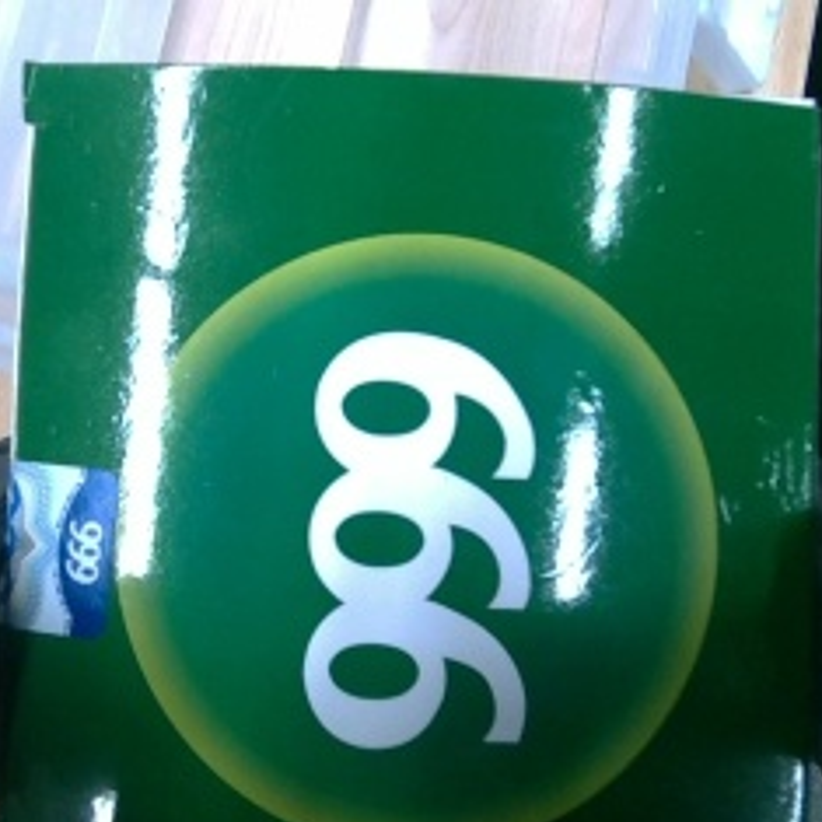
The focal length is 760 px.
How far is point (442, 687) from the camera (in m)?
0.072
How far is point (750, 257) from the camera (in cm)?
7.2
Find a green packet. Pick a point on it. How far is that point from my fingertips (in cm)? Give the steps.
Where the fingertips would meet: at (365, 470), depth ≈ 11.4 cm
Green packet: at (411, 606), depth ≈ 7.2 cm
Ahead = object depth − fingertip depth = 7.2 − 11.4 = -4.2 cm
Right of the fingertips ≈ 0.1 cm
Down from the fingertips ≈ 1.0 cm
Total distance = √(ahead² + right² + down²) = √((-4.2)² + 0.1² + 1.0²) = 4.3 cm
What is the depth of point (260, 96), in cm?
7.3
